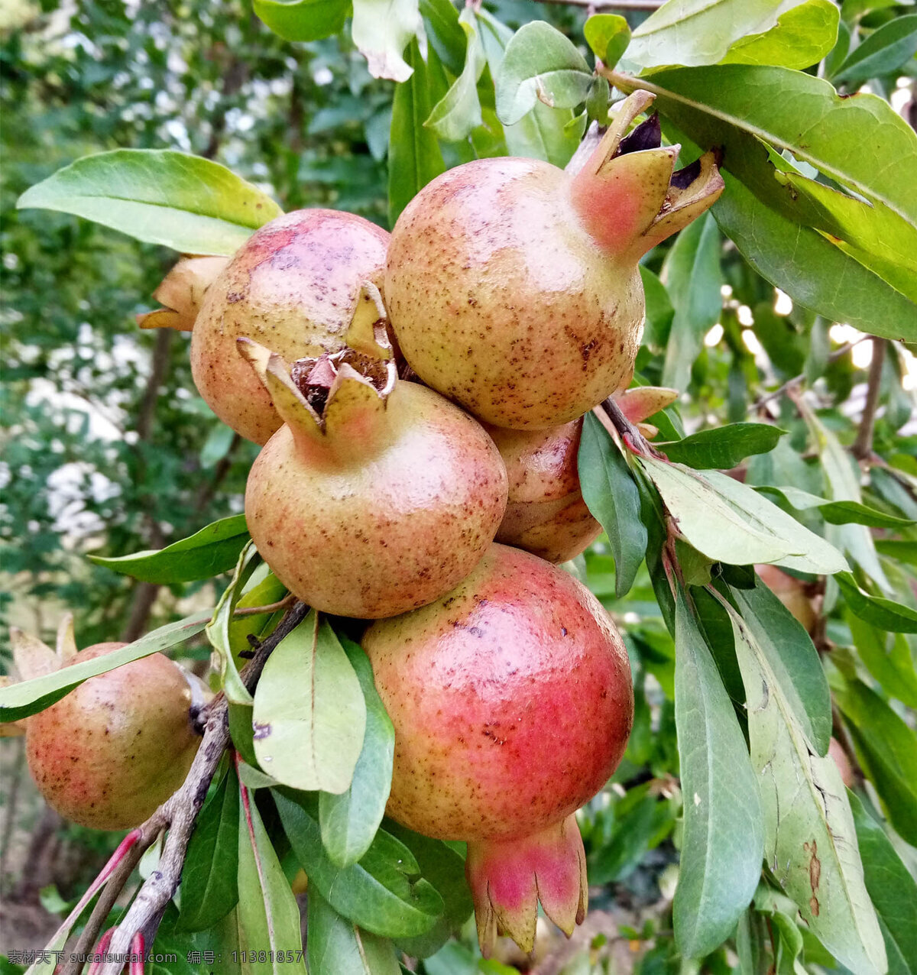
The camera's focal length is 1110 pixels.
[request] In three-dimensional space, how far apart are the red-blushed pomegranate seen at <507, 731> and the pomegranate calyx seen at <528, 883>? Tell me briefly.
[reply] That's roughly 0.056 m.
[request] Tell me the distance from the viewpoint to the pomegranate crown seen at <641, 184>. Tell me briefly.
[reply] 0.277 m, roughly.
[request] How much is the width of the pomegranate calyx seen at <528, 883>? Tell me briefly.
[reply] About 0.034 m.
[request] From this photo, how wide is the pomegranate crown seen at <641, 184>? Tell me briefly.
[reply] Somewhere near 0.033 m.
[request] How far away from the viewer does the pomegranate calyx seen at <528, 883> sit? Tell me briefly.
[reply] It's about 0.312 m away.
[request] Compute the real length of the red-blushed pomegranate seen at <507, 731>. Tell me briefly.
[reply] around 0.107 m
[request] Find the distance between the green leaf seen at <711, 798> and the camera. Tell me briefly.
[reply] About 0.287 m.
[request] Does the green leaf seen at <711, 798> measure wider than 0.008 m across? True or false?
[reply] True.
